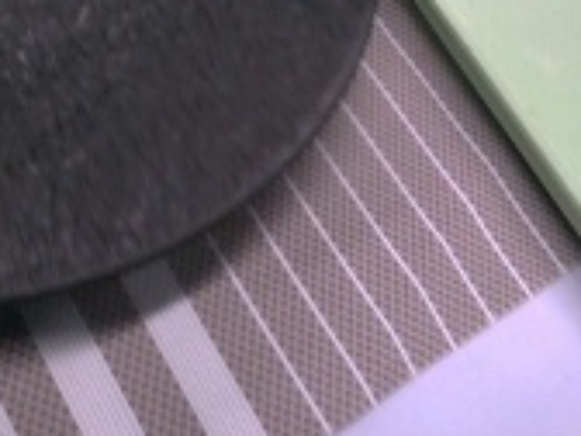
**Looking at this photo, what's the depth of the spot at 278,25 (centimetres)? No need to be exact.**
18

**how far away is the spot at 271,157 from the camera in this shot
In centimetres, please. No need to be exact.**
17

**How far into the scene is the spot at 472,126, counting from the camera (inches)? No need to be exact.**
8

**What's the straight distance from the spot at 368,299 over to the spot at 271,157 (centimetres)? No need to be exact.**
4

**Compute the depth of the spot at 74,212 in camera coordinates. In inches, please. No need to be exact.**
6

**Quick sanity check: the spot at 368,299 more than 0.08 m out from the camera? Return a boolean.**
True

